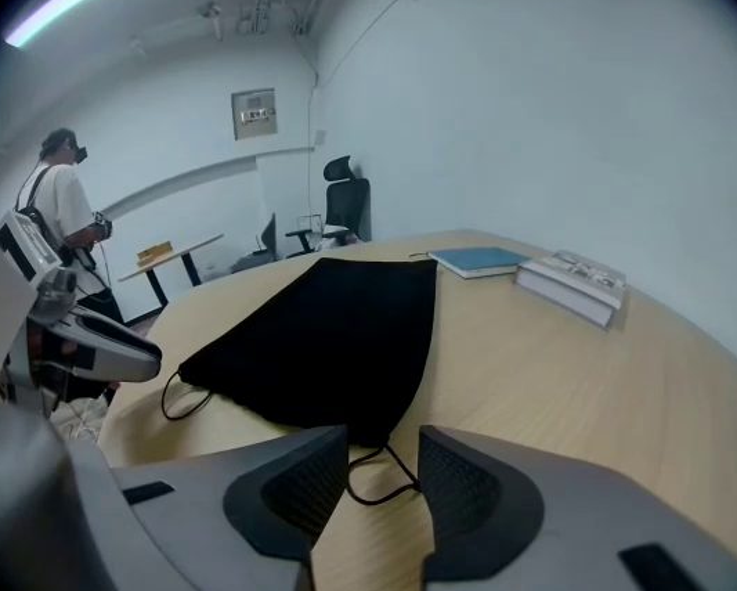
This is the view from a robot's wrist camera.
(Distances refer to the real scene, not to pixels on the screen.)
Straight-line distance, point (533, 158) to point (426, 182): 0.542 m.
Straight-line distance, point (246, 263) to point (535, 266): 2.175 m.
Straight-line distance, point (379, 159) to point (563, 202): 1.148 m.
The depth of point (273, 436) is 0.131 m.
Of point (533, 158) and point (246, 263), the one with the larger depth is point (246, 263).
